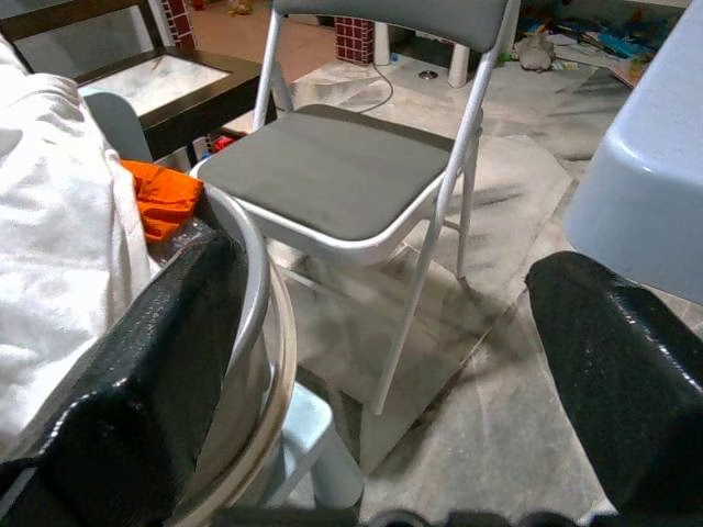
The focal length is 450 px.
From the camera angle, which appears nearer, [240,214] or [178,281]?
[178,281]

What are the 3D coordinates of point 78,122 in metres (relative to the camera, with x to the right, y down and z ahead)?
(-0.236, -0.122, 0.378)

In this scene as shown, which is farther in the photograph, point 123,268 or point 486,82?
point 486,82

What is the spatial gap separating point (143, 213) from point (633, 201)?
365 mm

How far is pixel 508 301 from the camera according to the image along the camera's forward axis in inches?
40.85

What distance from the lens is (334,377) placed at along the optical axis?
93.3 centimetres

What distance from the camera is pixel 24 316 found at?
10.82 inches

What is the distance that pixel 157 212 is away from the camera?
15.44 inches

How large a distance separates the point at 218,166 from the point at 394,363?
476mm

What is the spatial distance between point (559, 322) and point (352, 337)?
923mm

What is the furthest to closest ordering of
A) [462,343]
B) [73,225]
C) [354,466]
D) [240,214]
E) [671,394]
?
[462,343], [354,466], [240,214], [73,225], [671,394]

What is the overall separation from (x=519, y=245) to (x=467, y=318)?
288mm

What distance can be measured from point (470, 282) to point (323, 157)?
51.5 centimetres

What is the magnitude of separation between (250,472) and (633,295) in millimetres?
379

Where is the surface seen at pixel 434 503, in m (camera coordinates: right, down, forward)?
(0.143, 0.416, 0.761)

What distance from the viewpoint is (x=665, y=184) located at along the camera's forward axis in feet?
0.468

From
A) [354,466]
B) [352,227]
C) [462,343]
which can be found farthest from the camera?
[462,343]

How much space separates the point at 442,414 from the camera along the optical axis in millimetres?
867

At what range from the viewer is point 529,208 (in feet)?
4.110

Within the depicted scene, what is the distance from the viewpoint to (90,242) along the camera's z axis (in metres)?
0.323

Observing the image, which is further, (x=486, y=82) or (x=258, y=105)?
(x=258, y=105)

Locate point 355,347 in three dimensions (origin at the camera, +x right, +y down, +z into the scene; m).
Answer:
(0.008, 0.188, 0.978)

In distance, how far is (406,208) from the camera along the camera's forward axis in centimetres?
65.9
